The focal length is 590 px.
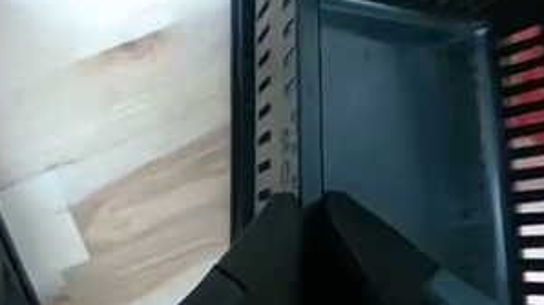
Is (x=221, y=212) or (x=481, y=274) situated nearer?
(x=481, y=274)

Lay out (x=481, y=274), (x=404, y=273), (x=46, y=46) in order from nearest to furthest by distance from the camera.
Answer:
(x=404, y=273) < (x=481, y=274) < (x=46, y=46)

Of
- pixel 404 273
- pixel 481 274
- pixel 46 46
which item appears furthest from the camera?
pixel 46 46

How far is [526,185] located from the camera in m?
0.185

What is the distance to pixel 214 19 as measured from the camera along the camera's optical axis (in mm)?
284

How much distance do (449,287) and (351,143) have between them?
0.339 ft

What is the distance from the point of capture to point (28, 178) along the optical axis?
0.924ft

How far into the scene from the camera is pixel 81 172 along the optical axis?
0.284m

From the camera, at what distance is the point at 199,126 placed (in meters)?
0.289

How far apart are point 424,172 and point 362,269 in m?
0.109

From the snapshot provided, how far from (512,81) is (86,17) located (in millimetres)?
191

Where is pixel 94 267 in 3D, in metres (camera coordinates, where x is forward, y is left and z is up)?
(0.290, 0.088, -0.056)

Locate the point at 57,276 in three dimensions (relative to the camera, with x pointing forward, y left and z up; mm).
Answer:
(288, 105, -60)

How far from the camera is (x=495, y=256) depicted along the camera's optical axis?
0.183 m

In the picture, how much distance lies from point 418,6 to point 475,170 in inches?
2.17

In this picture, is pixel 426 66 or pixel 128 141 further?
pixel 128 141

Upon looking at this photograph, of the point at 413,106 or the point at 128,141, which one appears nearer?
the point at 413,106

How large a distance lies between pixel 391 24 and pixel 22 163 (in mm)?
189

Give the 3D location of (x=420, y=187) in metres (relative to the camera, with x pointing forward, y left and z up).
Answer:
(0.178, -0.044, -0.010)

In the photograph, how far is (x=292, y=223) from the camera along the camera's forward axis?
0.301ft

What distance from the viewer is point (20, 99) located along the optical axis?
27.7cm

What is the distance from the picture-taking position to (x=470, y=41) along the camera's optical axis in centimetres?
19.8

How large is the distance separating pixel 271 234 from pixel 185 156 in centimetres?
20.7
